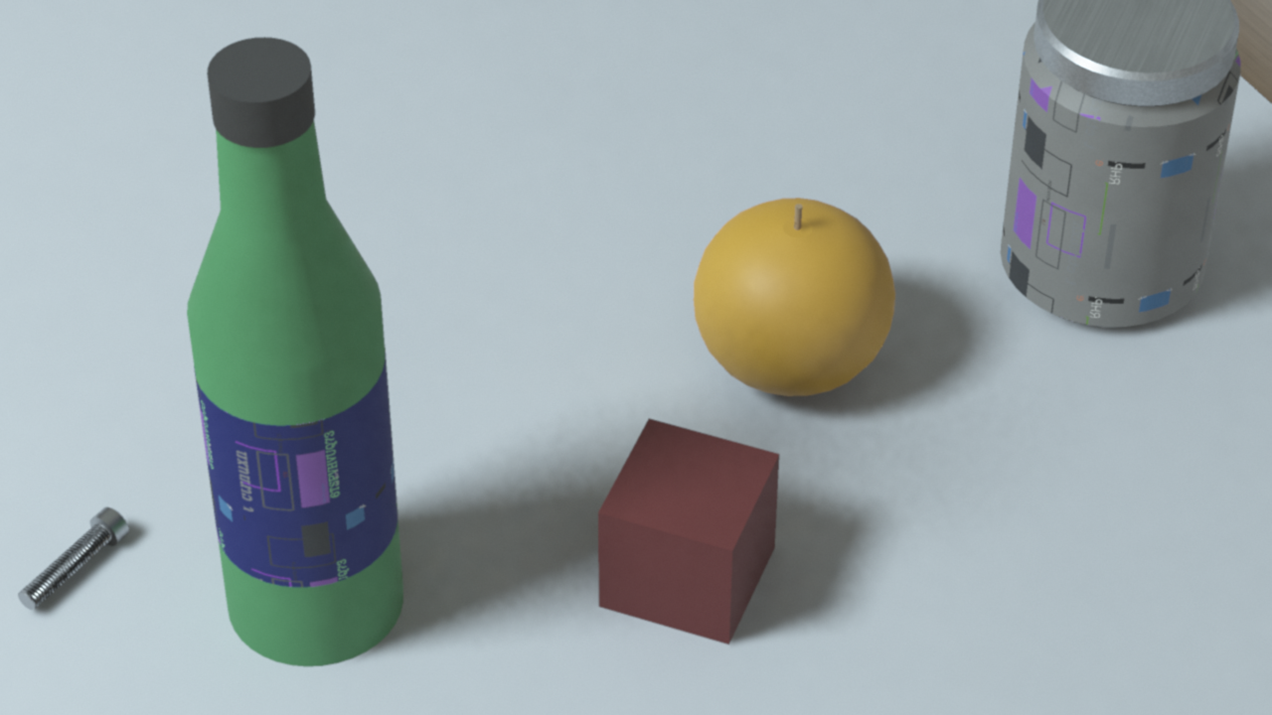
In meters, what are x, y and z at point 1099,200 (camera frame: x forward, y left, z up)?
(1.091, -0.165, 0.056)

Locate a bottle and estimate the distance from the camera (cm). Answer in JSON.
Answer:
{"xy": [291, 379], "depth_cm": 92.8}

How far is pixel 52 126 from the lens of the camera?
1.223 metres

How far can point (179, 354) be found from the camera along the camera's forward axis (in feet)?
3.705

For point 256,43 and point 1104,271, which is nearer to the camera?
point 256,43

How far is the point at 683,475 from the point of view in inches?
40.19

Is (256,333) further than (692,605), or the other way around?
(692,605)

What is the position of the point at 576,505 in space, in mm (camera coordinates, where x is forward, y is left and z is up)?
(1075, 21, -52)

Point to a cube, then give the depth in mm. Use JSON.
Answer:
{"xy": [688, 530], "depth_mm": 1003}

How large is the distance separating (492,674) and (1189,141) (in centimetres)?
30.7

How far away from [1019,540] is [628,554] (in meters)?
0.143

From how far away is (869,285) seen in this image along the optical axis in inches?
42.41

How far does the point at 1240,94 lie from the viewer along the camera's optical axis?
1.239m

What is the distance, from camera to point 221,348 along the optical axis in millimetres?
928

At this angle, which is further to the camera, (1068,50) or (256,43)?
(1068,50)

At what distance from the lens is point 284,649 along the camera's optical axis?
1.018 metres

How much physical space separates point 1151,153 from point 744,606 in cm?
21.5

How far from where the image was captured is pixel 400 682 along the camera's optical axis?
101.7 centimetres

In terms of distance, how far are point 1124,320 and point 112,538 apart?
0.376m
